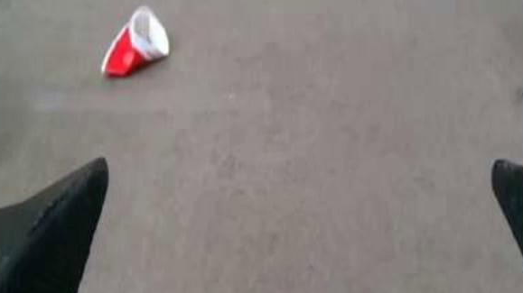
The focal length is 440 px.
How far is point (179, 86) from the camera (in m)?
0.85
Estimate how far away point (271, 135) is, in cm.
73.4
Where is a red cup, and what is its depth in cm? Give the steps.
Pixel: (135, 43)
Edge pixels: (105, 55), (163, 27)
Apparent size = √((163 − 105)² + (55 − 27)²) = 64 px
Real size ≈ 12.9 cm
Depth = focal length × real size ÷ apparent size = 440 × 12.9 ÷ 64 = 88.7 cm
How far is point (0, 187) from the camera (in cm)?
67.8
